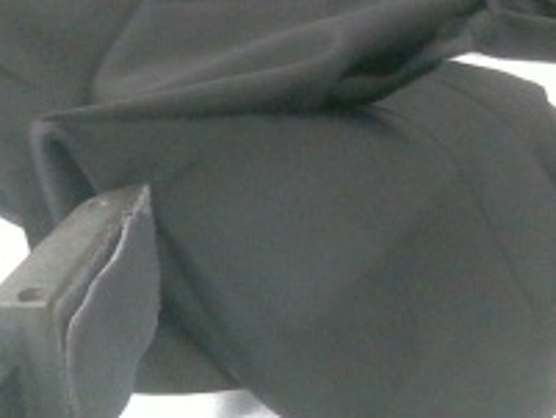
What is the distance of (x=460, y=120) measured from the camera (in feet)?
0.550

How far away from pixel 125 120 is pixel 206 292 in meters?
0.042

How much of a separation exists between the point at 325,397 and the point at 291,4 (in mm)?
111

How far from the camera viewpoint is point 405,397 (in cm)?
12.5

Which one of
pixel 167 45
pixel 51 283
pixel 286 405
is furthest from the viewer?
pixel 167 45

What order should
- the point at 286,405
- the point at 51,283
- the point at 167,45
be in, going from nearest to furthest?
the point at 51,283
the point at 286,405
the point at 167,45

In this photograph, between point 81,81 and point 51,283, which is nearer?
point 51,283

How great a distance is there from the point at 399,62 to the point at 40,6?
0.106 meters

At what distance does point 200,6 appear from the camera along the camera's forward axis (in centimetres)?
16.8

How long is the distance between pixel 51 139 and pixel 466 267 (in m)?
0.099

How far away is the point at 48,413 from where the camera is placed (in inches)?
2.68

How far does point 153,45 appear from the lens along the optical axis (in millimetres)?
164

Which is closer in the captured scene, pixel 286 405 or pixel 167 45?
pixel 286 405

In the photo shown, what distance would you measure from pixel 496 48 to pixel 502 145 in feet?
0.128

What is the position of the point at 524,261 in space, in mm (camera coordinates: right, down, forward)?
(62, 13, 150)

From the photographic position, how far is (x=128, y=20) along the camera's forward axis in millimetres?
171

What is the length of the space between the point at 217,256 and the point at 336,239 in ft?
0.092

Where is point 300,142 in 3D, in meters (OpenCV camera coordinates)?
(0.006, -0.017, 0.155)

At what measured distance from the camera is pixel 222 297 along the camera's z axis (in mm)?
126

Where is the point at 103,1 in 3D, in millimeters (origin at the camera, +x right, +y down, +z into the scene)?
(-51, -61, 175)

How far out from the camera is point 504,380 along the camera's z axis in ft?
0.437

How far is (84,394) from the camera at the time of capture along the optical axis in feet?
0.235

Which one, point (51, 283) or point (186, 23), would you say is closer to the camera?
point (51, 283)
